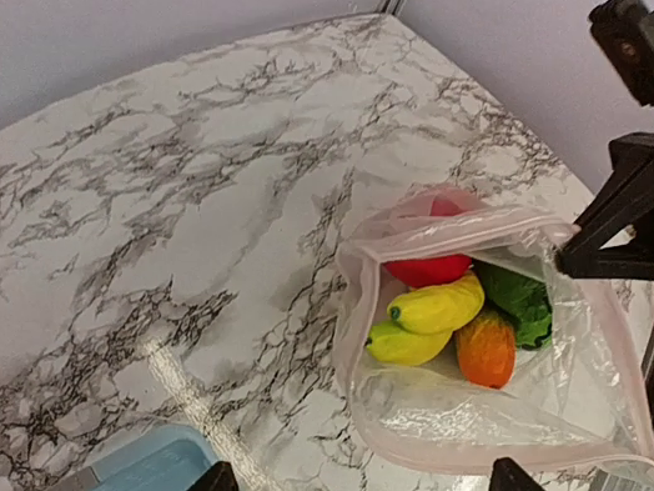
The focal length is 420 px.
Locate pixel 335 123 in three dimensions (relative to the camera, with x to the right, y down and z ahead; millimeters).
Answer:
(9, -148, 497)

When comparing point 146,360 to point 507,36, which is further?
point 507,36

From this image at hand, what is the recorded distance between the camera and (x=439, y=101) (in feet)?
1.939

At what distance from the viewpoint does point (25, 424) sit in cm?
24.4

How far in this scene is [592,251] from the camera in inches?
6.40

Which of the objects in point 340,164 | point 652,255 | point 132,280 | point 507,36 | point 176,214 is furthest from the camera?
point 507,36

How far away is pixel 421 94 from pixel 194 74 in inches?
12.67

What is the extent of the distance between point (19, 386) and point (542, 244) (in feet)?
1.197

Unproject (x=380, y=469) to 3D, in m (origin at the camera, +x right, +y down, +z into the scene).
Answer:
(0.040, 0.176, 0.299)

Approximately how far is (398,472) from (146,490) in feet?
0.637

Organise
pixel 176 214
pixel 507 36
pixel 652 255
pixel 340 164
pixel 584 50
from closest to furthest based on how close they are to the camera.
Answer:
pixel 652 255
pixel 176 214
pixel 340 164
pixel 584 50
pixel 507 36

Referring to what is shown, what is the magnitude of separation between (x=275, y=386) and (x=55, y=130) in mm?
357

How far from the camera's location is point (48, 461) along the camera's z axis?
23.6 cm

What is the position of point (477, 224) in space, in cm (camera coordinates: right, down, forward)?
(6.5, -1.0, 17.6)

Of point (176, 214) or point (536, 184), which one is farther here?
point (536, 184)

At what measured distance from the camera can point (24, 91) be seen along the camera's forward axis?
1.241 feet

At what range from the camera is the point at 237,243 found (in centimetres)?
37.6

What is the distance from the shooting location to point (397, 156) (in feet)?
1.624

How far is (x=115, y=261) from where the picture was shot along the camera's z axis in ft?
1.096

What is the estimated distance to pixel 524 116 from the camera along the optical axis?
66.5 cm

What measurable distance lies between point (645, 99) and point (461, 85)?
53.1 cm

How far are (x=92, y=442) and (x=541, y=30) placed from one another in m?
0.782
